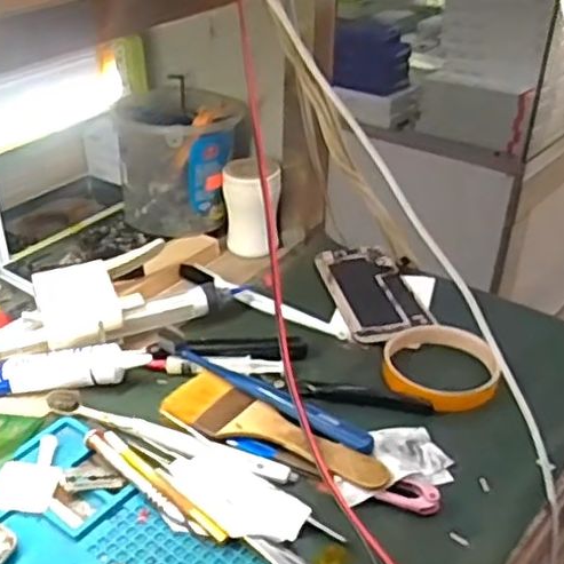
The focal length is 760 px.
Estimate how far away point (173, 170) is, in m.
0.701
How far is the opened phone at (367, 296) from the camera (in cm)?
67.2
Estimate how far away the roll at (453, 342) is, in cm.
56.2
